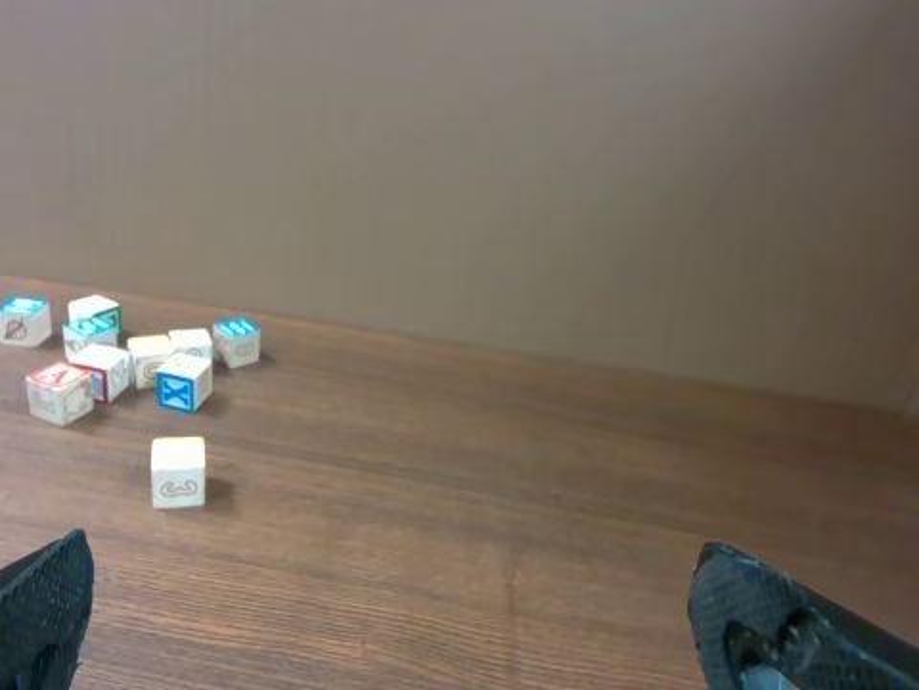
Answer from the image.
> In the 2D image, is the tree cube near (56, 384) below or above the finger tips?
Above.
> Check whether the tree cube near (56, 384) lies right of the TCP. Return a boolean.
False
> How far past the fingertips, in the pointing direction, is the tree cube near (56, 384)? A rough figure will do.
30 centimetres.
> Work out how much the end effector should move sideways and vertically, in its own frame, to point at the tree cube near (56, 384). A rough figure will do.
23 centimetres left; 13 centimetres down.
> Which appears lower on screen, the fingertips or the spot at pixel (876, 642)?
The spot at pixel (876, 642).
